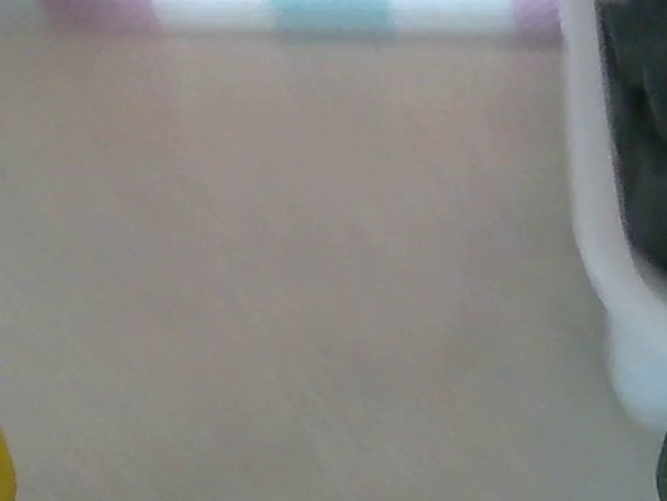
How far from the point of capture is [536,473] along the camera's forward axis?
0.807 feet

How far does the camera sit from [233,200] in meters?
0.340

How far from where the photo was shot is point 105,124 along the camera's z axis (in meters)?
0.383

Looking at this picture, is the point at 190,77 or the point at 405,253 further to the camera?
the point at 190,77

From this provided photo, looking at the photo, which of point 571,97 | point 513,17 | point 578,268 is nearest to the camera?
point 571,97

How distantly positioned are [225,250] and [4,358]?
107mm

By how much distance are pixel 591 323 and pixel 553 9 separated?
0.270 m

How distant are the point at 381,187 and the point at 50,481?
0.202 meters

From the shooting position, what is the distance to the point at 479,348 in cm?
28.0

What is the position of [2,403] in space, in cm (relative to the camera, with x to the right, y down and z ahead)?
(-13.4, 6.2, 26.6)

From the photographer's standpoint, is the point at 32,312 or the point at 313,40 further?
the point at 313,40

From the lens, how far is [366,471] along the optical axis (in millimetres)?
248

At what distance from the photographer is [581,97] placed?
22.5cm

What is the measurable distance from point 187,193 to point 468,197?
0.482 ft

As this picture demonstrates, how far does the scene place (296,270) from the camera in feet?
1.015

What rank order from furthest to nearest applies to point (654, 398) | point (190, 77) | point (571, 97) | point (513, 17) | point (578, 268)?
point (513, 17) > point (190, 77) > point (578, 268) > point (654, 398) > point (571, 97)

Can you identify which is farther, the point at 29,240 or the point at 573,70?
the point at 29,240

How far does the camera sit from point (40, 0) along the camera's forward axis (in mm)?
475

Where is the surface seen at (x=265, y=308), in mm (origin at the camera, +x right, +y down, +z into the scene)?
(-31, 26, 295)

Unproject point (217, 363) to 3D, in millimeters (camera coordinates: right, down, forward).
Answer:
(-49, 47, 278)

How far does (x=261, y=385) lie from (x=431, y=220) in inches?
4.70

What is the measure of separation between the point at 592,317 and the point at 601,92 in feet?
0.349

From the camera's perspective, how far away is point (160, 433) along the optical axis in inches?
10.15
